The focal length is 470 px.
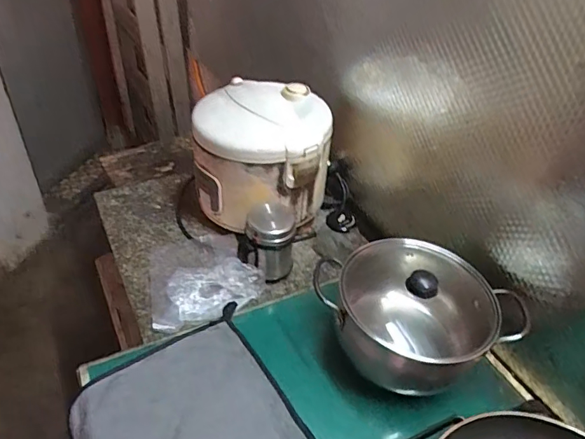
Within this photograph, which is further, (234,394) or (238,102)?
(238,102)

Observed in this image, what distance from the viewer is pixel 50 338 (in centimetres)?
180.1

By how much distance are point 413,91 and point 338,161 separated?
0.833 feet

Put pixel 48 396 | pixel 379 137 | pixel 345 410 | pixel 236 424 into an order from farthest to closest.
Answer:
1. pixel 48 396
2. pixel 379 137
3. pixel 345 410
4. pixel 236 424

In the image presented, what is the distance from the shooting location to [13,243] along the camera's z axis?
2.010m

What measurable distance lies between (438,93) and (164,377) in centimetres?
60.3

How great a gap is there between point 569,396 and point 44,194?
6.895ft

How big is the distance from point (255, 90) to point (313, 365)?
0.524m

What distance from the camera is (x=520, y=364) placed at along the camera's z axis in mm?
745

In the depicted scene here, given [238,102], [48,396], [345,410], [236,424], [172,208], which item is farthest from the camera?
[48,396]

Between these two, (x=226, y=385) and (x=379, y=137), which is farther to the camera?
(x=379, y=137)

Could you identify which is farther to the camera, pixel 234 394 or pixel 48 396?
pixel 48 396

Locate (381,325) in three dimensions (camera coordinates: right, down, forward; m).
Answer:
(0.146, 0.174, 0.774)

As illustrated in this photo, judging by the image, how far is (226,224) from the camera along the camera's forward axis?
0.932m

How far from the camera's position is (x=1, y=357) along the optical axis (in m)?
1.681

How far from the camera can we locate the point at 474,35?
0.676m

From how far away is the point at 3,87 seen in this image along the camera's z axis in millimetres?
1752

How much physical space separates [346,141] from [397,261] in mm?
332

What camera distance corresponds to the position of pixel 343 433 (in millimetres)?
690

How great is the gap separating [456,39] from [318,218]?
0.453 m

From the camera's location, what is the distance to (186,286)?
0.819m

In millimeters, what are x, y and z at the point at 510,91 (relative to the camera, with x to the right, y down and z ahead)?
(304, -179, 664)

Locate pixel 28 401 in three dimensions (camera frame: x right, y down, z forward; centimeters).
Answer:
(-89.2, 61.4, 154.8)
